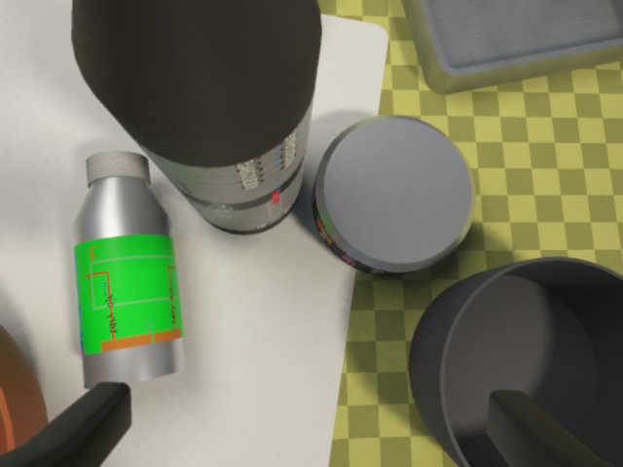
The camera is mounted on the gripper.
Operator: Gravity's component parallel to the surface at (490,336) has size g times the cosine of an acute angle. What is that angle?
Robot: 90°.
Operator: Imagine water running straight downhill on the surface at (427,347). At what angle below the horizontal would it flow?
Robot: 88°.
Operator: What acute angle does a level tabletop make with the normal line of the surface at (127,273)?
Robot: 73°.
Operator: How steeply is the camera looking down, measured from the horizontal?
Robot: 79°.
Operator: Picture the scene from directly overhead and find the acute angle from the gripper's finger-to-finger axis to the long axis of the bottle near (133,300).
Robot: 80°.
